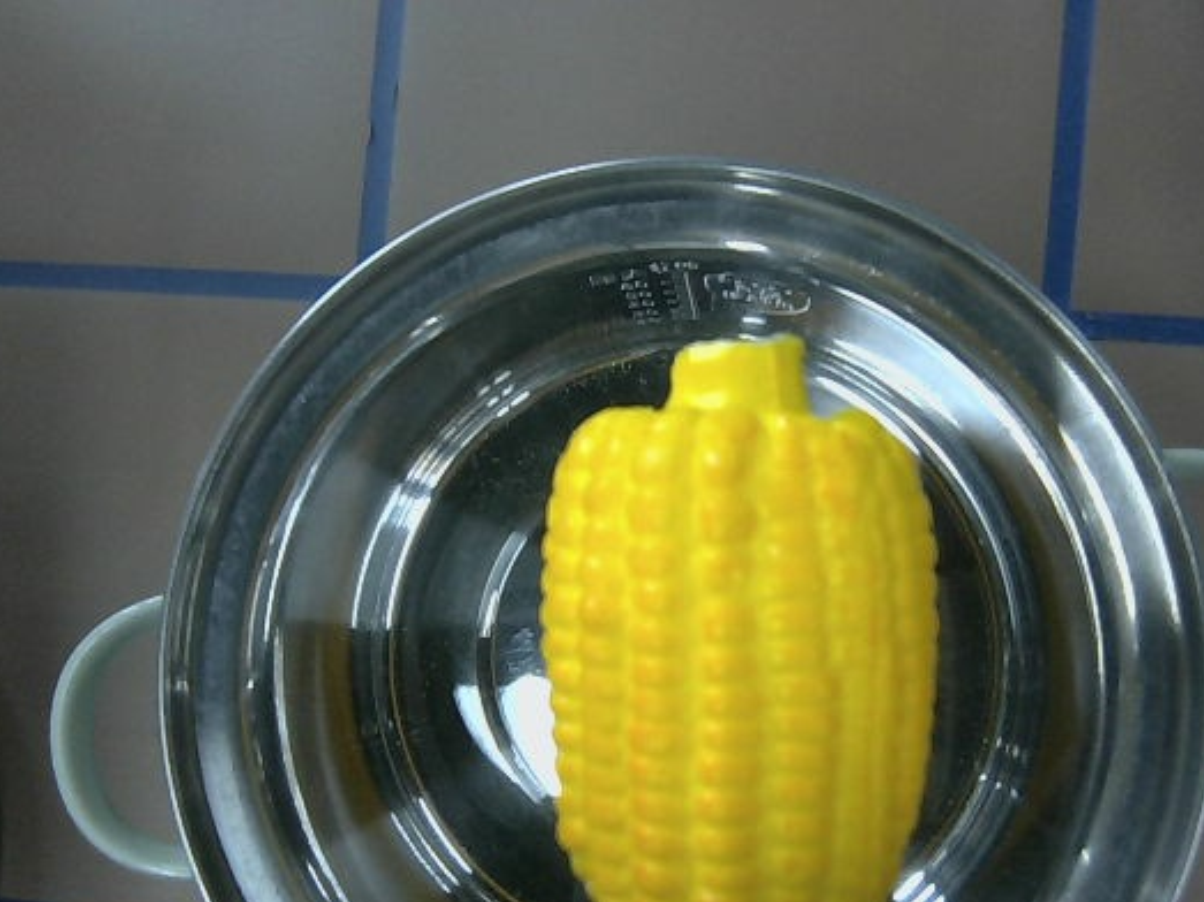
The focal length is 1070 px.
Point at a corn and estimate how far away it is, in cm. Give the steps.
Position in the image: (742, 620)
Endpoints: (555, 719), (931, 719)
Apparent size = 931 − 555 = 376 px
Real size ≈ 4.9 cm
Distance = focal length × real size ÷ apparent size = 1070 × 4.9 ÷ 376 = 13.9 cm
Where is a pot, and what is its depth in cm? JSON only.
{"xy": [348, 613], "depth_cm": 30.2}
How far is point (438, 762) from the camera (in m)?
0.327
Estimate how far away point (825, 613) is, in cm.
13.0
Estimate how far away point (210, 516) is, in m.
0.252
